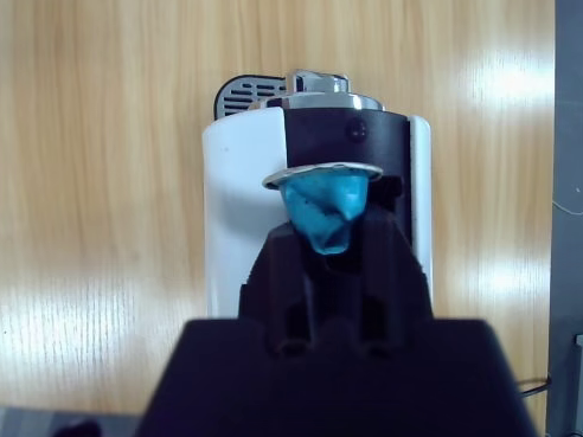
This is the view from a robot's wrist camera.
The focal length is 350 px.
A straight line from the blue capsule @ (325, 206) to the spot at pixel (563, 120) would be 1724 millimeters long.
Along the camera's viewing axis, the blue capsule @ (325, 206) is 111 millimeters out.
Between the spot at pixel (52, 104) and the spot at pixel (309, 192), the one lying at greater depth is the spot at pixel (52, 104).
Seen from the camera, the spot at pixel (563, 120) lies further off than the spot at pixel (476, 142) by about 965 millimeters.
